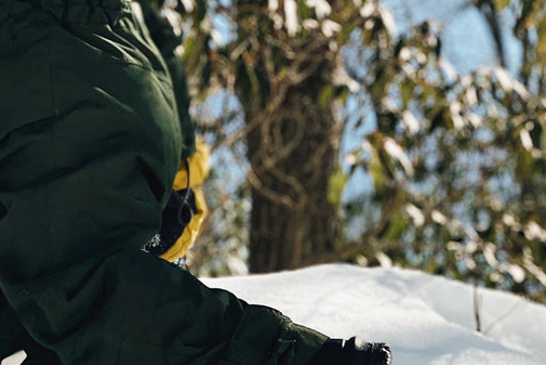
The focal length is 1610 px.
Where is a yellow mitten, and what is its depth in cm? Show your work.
Position in the image: (185, 206)
Endpoints: (169, 259), (203, 140)
Size in the image = √((203 − 169)² + (259 − 140)²) = 124 px
True size ≈ 13.8 cm
Distance = focal length × true size / size in the image = 1610 × 13.8 / 124 = 179.2 cm
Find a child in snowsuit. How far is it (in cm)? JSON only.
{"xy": [52, 135], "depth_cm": 154.5}
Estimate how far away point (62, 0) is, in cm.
158.7
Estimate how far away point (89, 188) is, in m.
1.532
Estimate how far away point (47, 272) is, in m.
1.530
